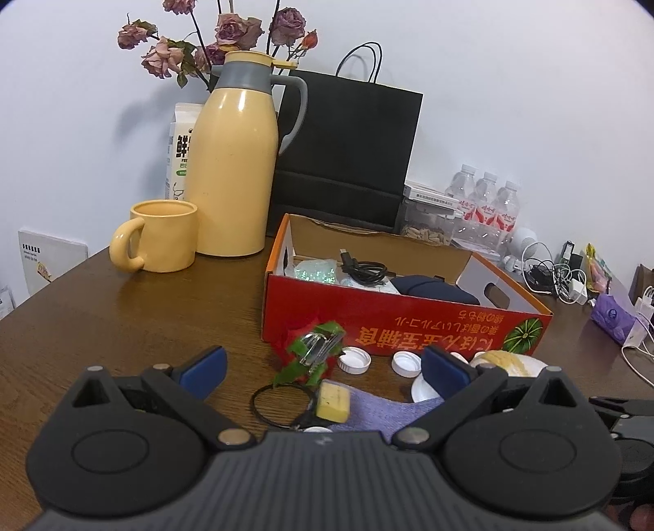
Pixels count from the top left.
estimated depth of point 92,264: 0.333 meters
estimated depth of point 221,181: 0.394 meters
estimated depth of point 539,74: 0.513 meters
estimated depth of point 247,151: 0.391 meters
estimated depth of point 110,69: 0.519 meters
